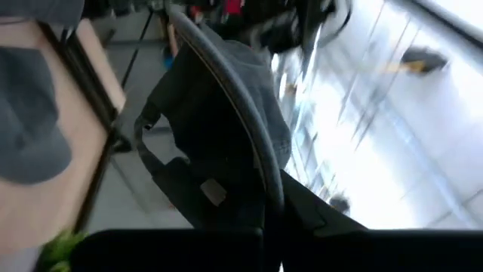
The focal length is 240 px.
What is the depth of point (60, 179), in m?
0.504
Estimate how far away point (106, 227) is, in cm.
232.1
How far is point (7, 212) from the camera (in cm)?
38.1
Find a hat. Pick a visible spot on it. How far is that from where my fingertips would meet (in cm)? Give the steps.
Where the fingertips would meet: at (265, 179), depth: about 10.9 cm
Hat: at (34, 146), depth: about 38.6 cm
Ahead = object depth - fingertip depth = 38.6 - 10.9 = 27.7 cm
Right of the fingertips: about -34.4 cm
Down from the fingertips: about -0.4 cm
Distance = sqrt(ahead^2 + right^2 + down^2) = sqrt(27.7^2 + (-34.4)^2 + (-0.4)^2) = 44.2 cm
